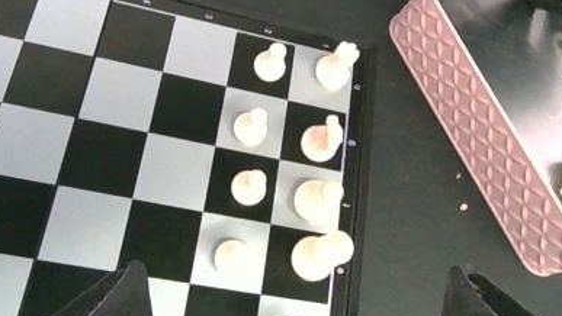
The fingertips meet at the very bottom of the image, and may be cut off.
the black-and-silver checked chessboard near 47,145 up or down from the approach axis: down
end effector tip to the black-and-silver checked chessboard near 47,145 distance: 18.8 centimeters
